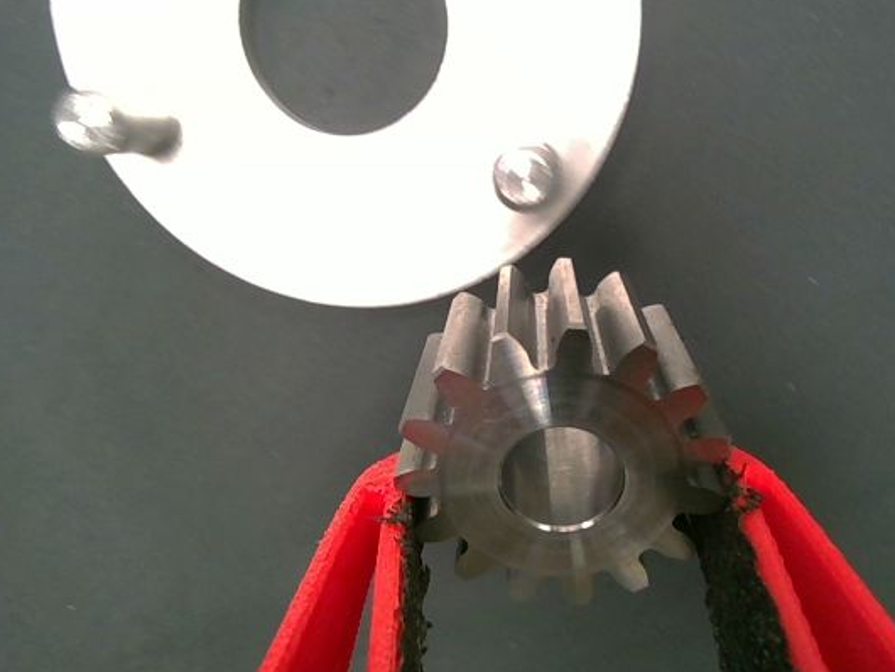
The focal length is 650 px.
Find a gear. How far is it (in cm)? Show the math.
Position in the image: (559, 429)
Opposite edges: (422, 497), (695, 371)
Apparent size = sqrt((695 - 422)^2 + (497 - 371)^2) = 301 px
Physical size ≈ 3.7 cm
Depth = focal length * physical size / apparent size = 650 * 3.7 / 301 = 8.0 cm
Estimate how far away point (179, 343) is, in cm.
17.9
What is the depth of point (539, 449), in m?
0.082
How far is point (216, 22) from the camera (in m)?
0.150
